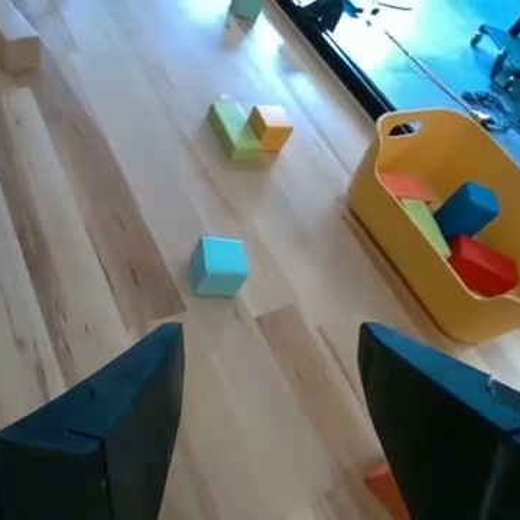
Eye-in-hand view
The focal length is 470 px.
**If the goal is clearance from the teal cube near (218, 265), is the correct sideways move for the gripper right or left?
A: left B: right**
B

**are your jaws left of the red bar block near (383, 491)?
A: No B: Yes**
B

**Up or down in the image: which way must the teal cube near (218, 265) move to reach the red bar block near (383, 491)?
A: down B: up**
A

